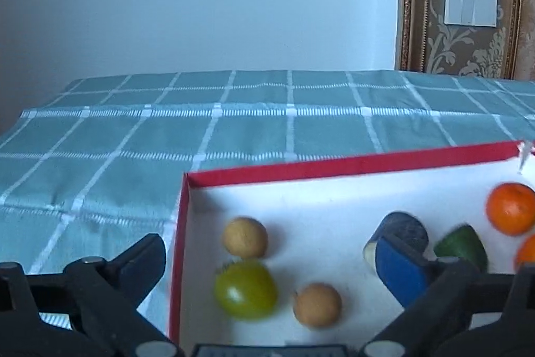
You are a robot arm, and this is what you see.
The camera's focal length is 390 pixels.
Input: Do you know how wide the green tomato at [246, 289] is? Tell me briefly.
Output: It measures about 0.032 m.
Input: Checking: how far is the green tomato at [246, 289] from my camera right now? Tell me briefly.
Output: Its depth is about 0.186 m.
